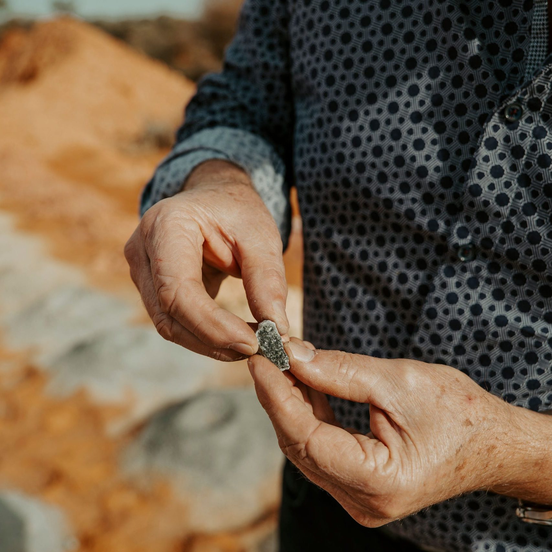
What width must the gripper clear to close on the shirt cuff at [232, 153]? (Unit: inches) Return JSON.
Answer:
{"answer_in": 3.9}
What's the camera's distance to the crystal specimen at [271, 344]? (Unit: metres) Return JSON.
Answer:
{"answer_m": 0.489}
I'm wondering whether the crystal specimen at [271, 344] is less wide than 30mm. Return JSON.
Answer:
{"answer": true}
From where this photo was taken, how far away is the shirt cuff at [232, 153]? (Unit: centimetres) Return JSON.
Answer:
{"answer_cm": 58.1}
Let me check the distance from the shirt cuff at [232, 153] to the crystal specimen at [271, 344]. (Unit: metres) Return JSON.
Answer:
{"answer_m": 0.165}
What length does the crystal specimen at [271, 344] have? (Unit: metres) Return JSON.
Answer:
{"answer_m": 0.033}
